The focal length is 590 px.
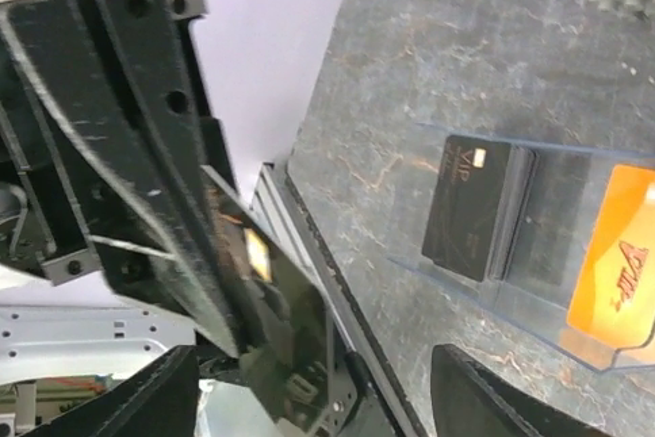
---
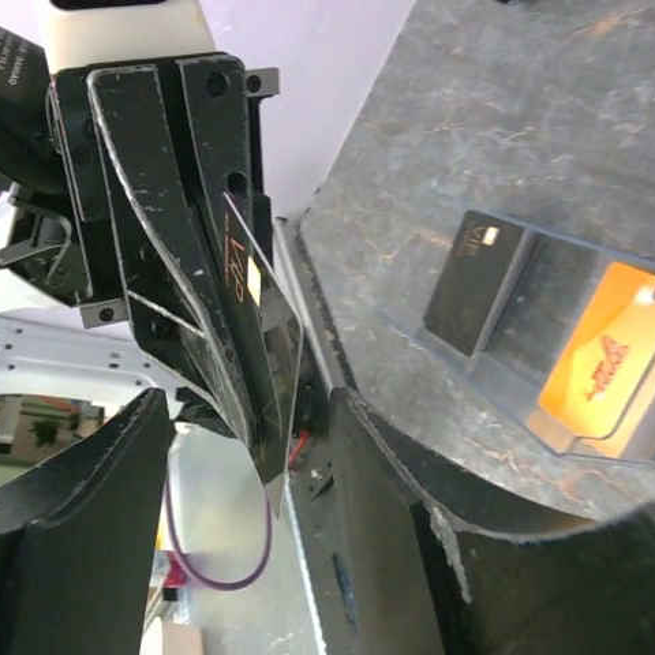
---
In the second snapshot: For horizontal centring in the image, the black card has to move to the left.
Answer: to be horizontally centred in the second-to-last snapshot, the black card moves left.
